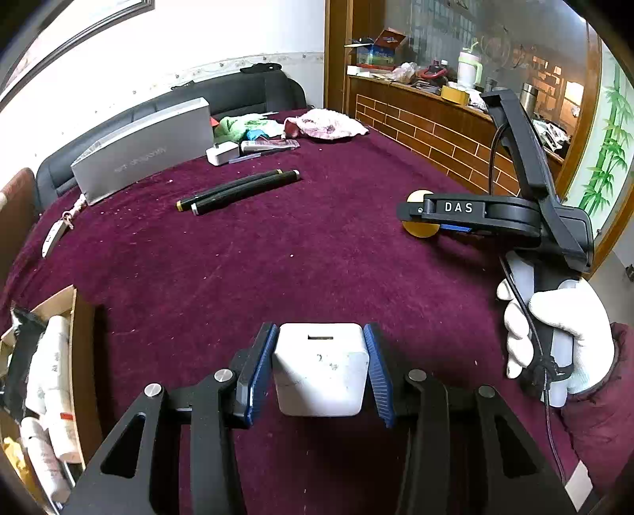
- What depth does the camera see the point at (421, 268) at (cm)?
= 21.1
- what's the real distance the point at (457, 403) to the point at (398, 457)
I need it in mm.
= 84
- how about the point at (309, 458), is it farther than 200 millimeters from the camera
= nope
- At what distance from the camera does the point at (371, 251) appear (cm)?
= 22.4
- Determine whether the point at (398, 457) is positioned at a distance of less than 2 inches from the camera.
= nope
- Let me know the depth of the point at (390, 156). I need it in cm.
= 36.4
